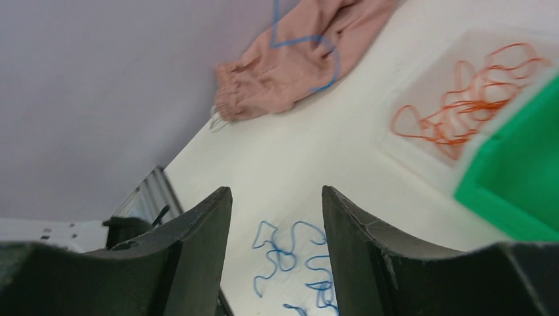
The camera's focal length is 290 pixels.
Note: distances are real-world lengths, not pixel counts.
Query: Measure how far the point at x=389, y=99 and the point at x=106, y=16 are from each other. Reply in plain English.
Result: The real-world distance between the point at x=389, y=99 and the point at x=106, y=16 is approximately 21.0 in.
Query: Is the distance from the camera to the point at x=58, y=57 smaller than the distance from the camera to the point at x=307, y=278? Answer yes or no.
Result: No.
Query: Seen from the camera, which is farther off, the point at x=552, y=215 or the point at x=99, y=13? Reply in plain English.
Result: Of the two, the point at x=552, y=215 and the point at x=99, y=13, the farther is the point at x=99, y=13.
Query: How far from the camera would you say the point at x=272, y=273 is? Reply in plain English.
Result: From the viewpoint of this photo, the point at x=272, y=273 is 15.7 in away.
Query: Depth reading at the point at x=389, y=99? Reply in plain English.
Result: The point at x=389, y=99 appears at a camera distance of 13.7 in.
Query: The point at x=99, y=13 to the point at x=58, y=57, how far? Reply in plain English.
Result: The segment joining the point at x=99, y=13 and the point at x=58, y=57 has a length of 4.4 in.
